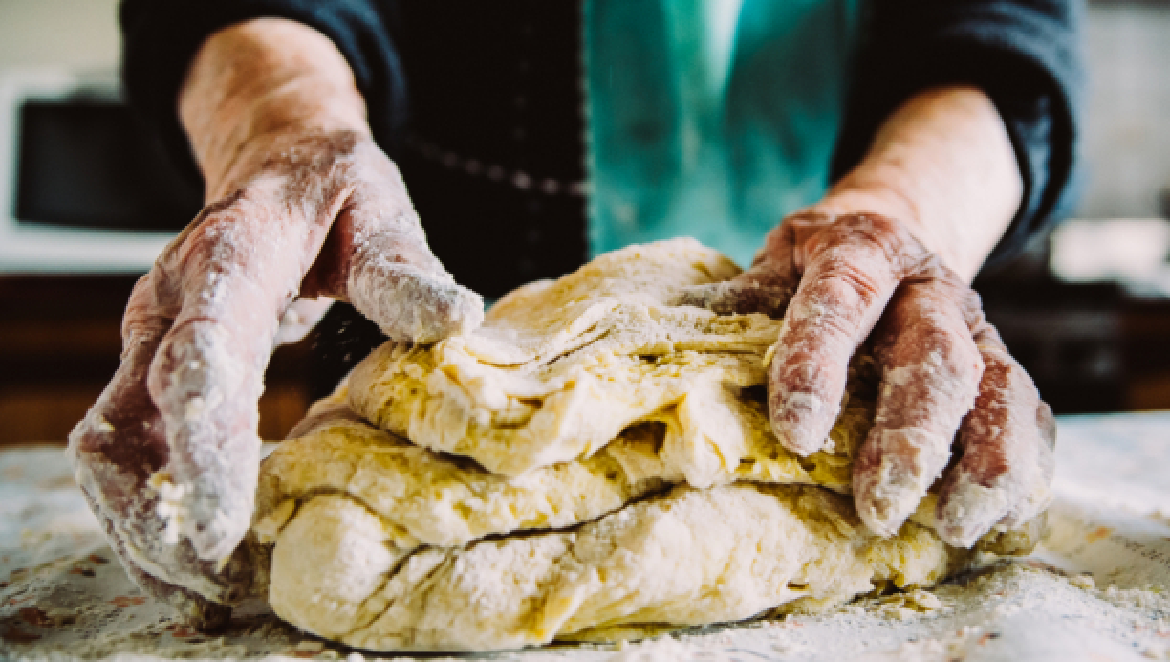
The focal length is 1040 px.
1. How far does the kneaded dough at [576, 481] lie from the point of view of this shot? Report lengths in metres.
0.353
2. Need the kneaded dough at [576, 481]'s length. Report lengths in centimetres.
26.0
